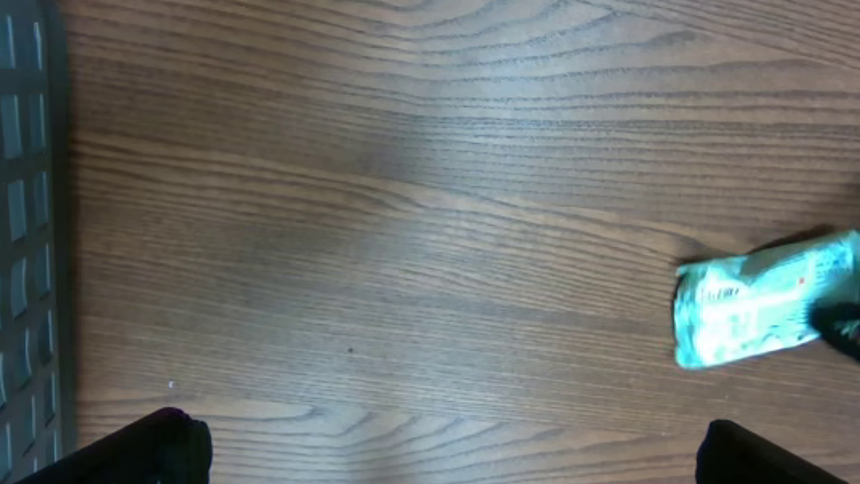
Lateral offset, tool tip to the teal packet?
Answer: 19.8 centimetres right
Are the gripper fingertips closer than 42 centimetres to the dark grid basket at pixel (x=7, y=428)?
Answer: Yes
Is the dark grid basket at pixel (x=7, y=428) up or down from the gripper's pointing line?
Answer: Down
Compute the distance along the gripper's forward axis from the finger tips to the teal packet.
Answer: 22.9 centimetres
